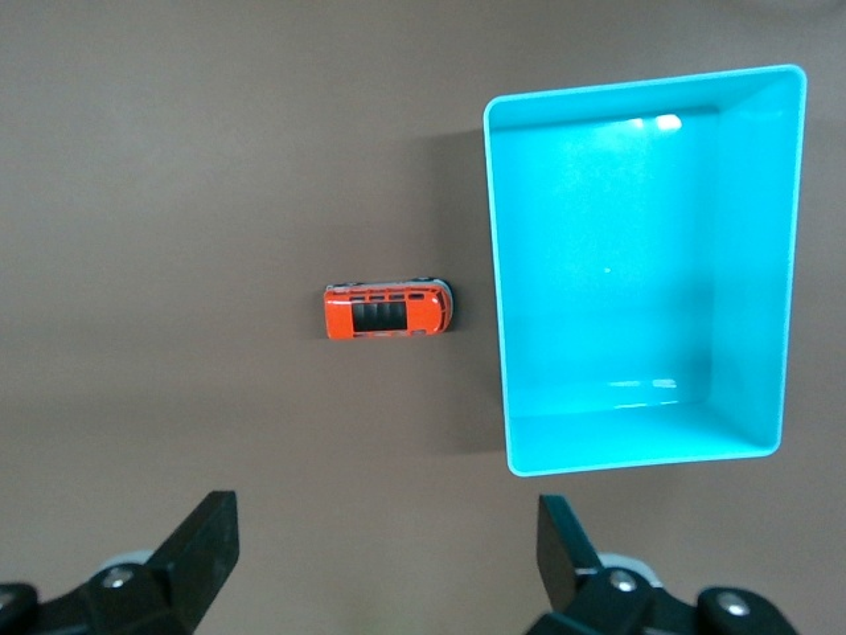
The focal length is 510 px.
Using the gripper's own axes, the move from the fingertips to the blue box near (644,197) is 0.23 metres right, 0.14 metres up and 0.35 metres forward.
